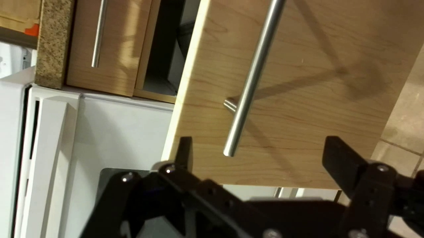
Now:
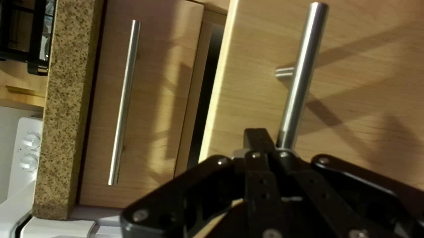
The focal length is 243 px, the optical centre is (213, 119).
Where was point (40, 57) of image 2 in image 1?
out of view
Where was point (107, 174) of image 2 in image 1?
[88, 63]
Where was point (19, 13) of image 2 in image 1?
out of view
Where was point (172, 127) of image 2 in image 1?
[137, 33]
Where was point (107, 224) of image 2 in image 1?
[91, 97]
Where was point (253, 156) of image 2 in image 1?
on the gripper
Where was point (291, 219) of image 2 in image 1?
on the gripper
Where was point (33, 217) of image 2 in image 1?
[35, 84]
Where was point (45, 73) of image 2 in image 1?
out of view
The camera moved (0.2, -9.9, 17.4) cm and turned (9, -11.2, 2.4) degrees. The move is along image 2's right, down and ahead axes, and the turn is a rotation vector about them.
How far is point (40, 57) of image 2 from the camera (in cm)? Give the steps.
Match in image 1: out of view, so can't triangulate
Depth by eye: about 37.4 cm
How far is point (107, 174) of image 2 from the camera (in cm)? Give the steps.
Match in image 1: (88, 63)
Lens distortion: small
With the camera's turn undone = (88, 63) rotated by (-9, 11.2, -2.4) degrees = (144, 109)
Shift in y = 109 - 174 = -65 px
Pixels from centre = 109 - 119 = -10 px
Depth = (focal length * move down - pixels from centre * move ahead) / shift = (243 * (-9.9) - (-10) * 17.4) / (-65) = (-2405.7 - (-174)) / (-65) = -2231.7 / (-65) = 34.3 cm
